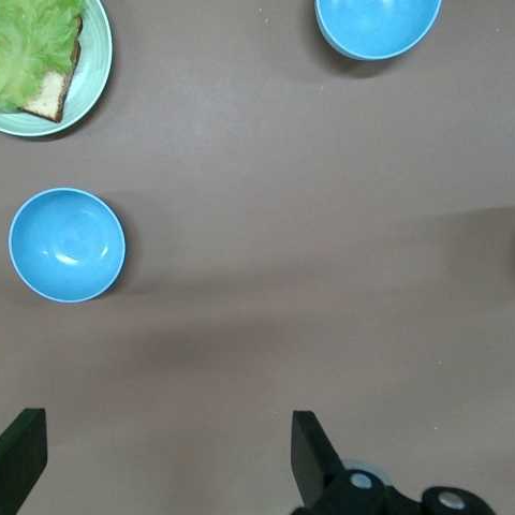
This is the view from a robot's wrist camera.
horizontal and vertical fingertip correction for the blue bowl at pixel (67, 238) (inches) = left 6, up 2
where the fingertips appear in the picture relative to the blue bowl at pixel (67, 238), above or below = below
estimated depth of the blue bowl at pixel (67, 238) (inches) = 20
